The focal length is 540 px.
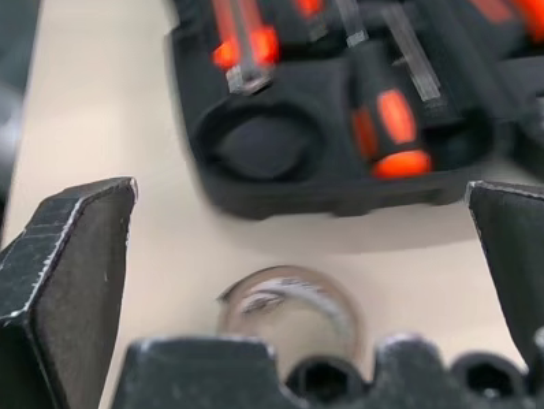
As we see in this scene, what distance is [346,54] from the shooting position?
10.65 inches

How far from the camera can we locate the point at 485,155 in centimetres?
22.8

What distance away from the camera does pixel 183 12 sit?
10.90 inches

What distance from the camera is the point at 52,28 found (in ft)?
1.044

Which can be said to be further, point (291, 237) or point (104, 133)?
point (104, 133)

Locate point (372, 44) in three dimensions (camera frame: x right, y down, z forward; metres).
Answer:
(0.052, -0.083, 0.276)

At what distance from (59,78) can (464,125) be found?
0.212 metres

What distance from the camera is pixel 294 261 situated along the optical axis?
0.220 meters

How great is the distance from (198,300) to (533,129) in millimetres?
161

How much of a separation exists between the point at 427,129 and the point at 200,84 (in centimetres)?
10.8

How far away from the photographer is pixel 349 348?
7.56 inches

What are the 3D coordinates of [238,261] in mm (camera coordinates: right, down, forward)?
(-13, 23, 220)

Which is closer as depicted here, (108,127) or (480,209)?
(480,209)

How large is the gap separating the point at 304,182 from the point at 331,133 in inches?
1.16

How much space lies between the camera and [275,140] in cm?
23.8

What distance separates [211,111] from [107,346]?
173mm

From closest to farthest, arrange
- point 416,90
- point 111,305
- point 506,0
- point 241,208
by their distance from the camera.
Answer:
point 111,305 → point 241,208 → point 416,90 → point 506,0

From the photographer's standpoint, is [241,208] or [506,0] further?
[506,0]

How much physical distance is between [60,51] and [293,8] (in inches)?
5.34

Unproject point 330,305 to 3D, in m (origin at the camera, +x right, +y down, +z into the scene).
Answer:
(0.022, 0.037, 0.203)

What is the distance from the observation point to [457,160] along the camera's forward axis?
238mm

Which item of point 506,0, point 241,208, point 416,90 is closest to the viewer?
point 241,208

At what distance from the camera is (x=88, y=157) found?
0.833ft
